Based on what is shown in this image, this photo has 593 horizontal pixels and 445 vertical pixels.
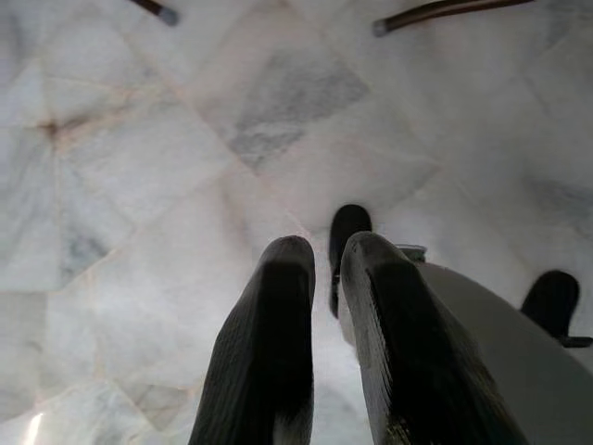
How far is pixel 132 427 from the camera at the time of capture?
70.5cm

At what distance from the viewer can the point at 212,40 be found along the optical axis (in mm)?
676

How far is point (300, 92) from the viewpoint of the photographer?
0.659 meters

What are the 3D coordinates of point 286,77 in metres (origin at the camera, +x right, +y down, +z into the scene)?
(-0.022, -0.254, 0.661)

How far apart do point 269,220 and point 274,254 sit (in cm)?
57.9

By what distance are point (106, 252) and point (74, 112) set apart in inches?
10.84

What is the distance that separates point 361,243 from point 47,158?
2.666ft

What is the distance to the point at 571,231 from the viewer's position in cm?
62.0

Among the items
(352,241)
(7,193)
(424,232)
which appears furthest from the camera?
(7,193)

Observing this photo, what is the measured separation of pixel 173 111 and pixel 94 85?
17.1 centimetres

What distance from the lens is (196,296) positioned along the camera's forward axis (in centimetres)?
68.6

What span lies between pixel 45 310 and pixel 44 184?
0.799 ft

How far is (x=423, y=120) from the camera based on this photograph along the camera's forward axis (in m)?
0.638

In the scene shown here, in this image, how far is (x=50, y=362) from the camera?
2.367ft

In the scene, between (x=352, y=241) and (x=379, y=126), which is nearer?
(x=352, y=241)

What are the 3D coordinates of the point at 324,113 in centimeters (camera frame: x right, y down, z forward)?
(4.5, -18.8, 65.4)

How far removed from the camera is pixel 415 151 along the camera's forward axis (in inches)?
25.15

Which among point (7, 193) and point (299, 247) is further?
point (7, 193)

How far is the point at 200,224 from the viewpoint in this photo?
0.683 metres

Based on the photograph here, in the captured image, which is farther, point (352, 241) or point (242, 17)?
point (242, 17)

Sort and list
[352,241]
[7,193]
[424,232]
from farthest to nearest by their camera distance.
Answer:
[7,193], [424,232], [352,241]

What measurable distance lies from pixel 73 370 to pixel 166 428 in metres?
0.214

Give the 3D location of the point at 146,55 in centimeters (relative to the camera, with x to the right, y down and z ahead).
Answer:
(-28.4, -30.9, 69.2)
